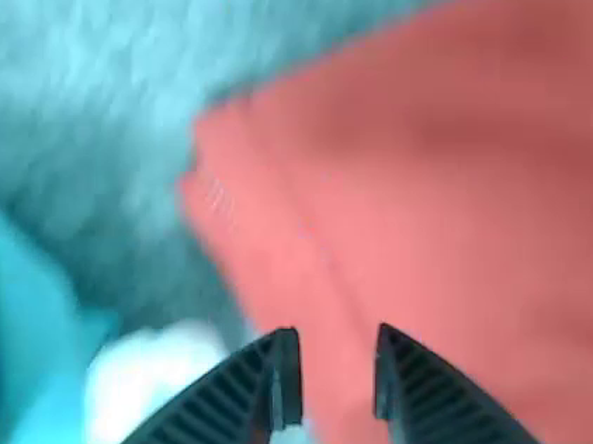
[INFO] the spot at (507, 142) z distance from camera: 18.2 centimetres.
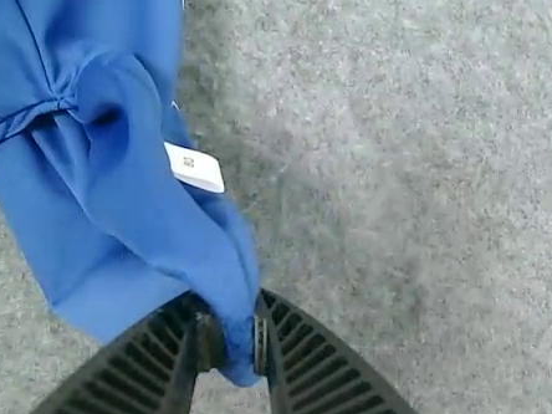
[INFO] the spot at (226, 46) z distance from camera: 29.1 centimetres.
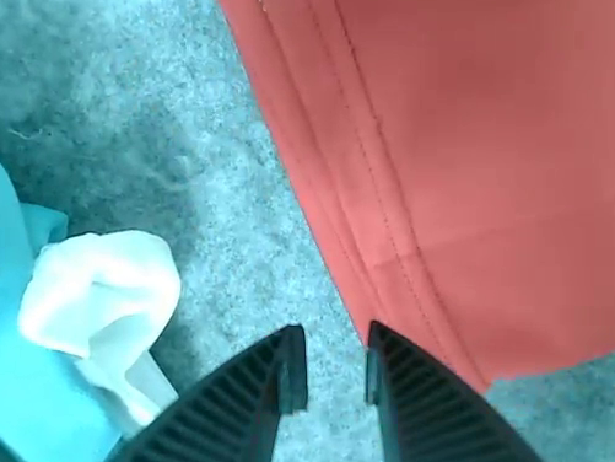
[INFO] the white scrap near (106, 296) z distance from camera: 15.5 centimetres.
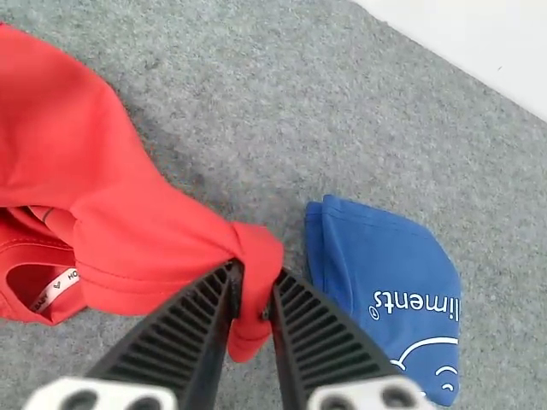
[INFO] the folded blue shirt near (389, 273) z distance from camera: 34.4 centimetres.
